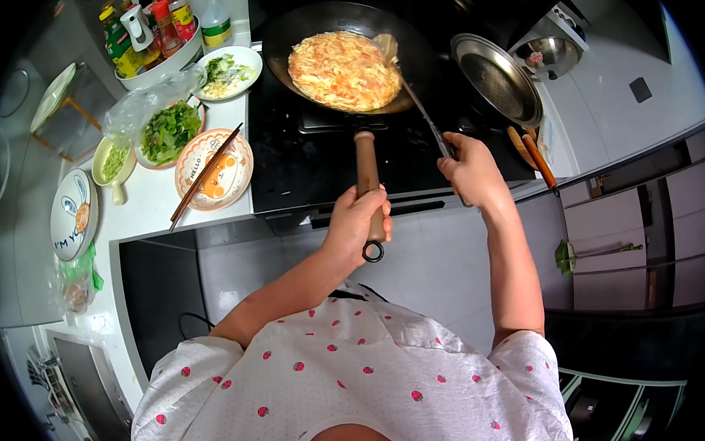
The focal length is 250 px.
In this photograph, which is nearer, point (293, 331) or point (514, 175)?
point (293, 331)

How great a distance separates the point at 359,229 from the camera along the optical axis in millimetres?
278

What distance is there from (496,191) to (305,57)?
44.9cm

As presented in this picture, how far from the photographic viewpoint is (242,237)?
1071mm

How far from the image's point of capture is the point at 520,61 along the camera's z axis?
0.628m

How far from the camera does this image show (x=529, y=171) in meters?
0.690

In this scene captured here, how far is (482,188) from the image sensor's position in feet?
0.767

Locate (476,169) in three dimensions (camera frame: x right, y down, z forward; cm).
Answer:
(13.3, -5.4, 23.5)

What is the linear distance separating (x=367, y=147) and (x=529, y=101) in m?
0.618

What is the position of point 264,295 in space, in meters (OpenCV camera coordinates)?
(-0.106, 0.089, 0.271)

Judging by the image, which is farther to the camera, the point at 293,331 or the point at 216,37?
the point at 216,37

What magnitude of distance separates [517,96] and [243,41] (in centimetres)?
82.6

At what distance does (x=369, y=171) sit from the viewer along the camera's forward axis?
0.315m

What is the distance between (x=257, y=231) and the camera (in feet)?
3.322

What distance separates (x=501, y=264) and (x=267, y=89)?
1.971ft

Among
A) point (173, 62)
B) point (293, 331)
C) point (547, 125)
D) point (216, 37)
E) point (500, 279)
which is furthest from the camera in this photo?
point (547, 125)

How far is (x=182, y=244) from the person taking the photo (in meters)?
0.954

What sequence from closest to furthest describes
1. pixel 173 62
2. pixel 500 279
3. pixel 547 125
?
pixel 500 279 → pixel 173 62 → pixel 547 125

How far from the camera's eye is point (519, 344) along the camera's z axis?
0.216m

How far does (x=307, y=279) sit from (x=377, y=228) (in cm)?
10.2

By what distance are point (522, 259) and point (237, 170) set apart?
51.3 centimetres

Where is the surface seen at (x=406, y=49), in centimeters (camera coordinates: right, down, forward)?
(12.2, -39.1, 45.1)
